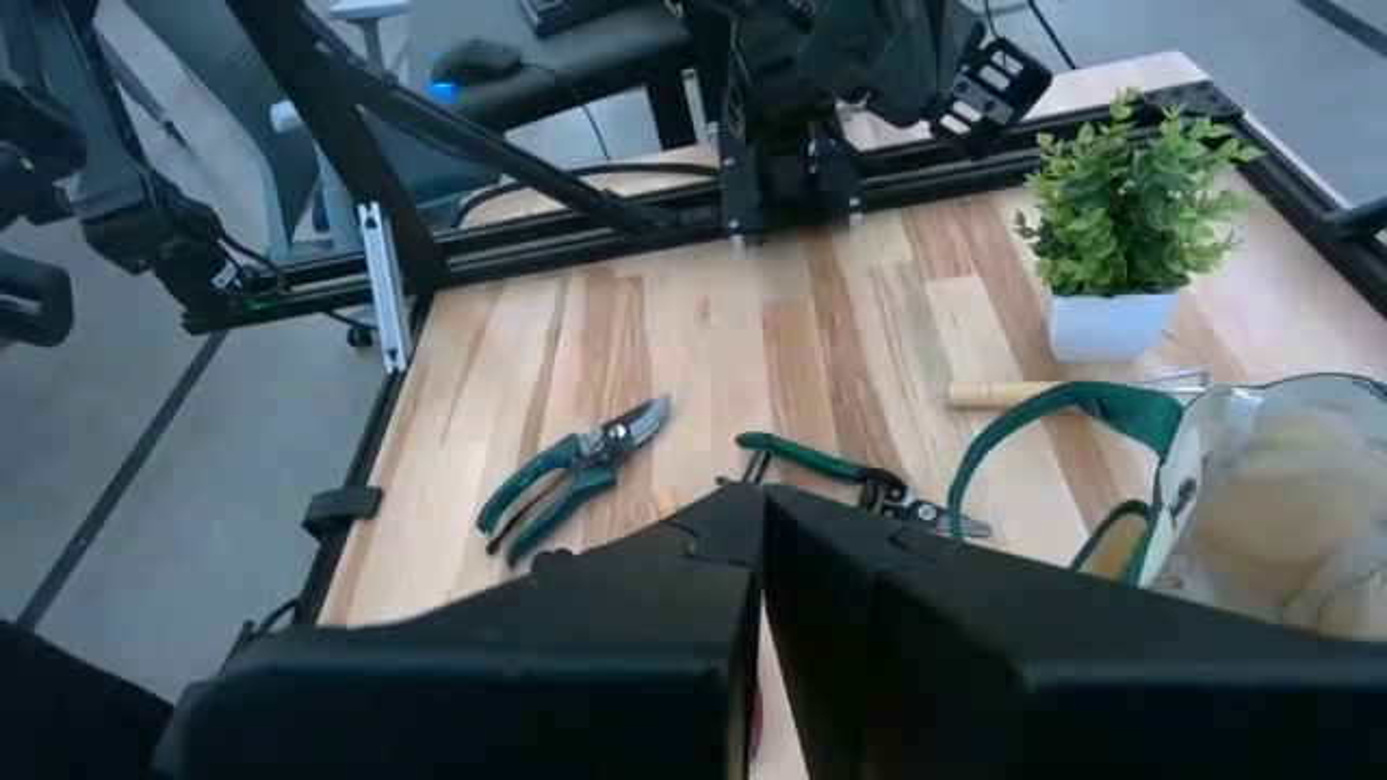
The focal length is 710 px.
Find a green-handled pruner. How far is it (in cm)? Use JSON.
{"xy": [590, 453], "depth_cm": 50.4}
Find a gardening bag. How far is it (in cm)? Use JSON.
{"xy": [1253, 534], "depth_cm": 33.6}
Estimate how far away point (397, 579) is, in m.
0.484
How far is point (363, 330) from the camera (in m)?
2.025
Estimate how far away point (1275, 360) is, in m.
0.451
